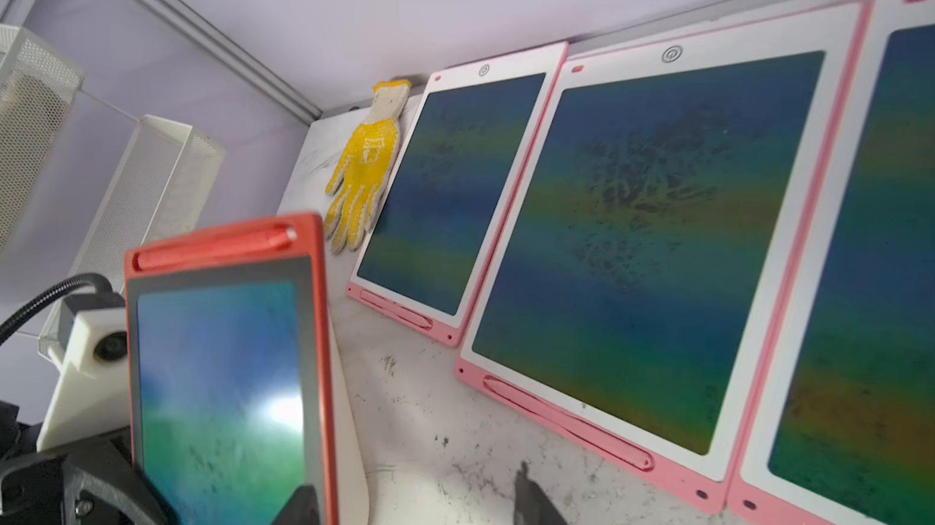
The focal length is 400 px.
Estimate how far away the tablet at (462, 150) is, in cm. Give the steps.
Actual size ≈ 28.9 cm
Opposite edges: (400, 321), (497, 57)
Size in the image = √((497 − 400)² + (321 − 57)²) = 281 px
Depth = focal length × actual size / size in the image = 400 × 28.9 / 281 = 41.1 cm
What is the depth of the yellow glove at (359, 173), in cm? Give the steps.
Actual size ≈ 23.8 cm
Opposite edges: (336, 253), (386, 82)
Size in the image = √((386 − 336)² + (253 − 82)²) = 178 px
Depth = focal length × actual size / size in the image = 400 × 23.8 / 178 = 53.5 cm
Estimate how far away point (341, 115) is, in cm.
67.8
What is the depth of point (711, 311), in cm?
23.5
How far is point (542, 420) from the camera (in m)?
0.281
